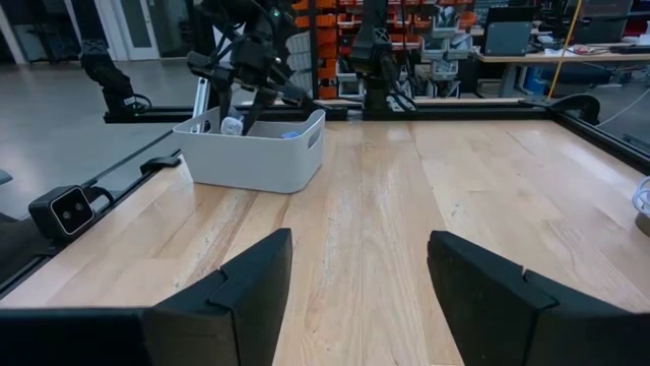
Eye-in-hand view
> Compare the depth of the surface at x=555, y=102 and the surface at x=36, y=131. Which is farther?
surface at x=36, y=131
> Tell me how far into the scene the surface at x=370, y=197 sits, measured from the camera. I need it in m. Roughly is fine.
0.44
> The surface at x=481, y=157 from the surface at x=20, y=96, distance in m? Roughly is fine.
5.54
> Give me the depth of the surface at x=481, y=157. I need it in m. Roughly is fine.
0.56
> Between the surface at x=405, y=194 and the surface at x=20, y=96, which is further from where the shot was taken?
surface at x=20, y=96
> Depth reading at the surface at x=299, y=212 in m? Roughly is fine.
0.41
